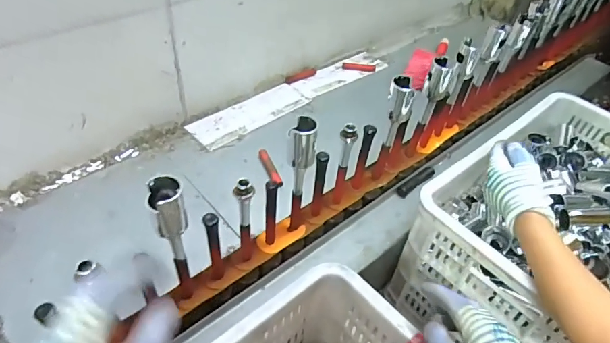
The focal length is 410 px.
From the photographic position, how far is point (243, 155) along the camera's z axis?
0.856 m

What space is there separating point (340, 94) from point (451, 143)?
0.292 meters

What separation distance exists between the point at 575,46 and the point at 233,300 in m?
1.321

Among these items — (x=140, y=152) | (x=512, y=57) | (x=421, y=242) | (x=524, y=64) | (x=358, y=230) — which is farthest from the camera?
(x=524, y=64)

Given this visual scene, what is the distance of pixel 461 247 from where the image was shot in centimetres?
62.0

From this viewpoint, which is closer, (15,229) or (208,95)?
(15,229)

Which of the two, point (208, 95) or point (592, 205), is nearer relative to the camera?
point (592, 205)

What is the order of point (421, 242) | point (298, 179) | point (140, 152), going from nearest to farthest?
point (298, 179)
point (421, 242)
point (140, 152)

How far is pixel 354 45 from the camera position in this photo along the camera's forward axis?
3.892 feet

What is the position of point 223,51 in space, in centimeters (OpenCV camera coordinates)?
(-17.4, -25.4, 87.7)

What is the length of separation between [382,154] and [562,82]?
0.739 meters

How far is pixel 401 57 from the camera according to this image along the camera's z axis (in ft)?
3.955

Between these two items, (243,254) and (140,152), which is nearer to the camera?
(243,254)

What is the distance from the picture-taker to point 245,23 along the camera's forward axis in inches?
34.45

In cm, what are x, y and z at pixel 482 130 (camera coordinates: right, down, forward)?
(43.4, -10.0, 101.5)

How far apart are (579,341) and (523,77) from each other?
85.4cm

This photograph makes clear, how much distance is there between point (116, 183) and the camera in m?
0.771

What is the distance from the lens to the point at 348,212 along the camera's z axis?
2.613 feet

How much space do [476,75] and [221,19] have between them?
0.551 meters

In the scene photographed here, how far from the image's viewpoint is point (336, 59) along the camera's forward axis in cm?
116.6

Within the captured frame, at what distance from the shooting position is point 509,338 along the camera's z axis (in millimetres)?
396

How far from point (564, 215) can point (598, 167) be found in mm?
213

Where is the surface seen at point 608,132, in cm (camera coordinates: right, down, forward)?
(62.7, -8.1, 85.5)
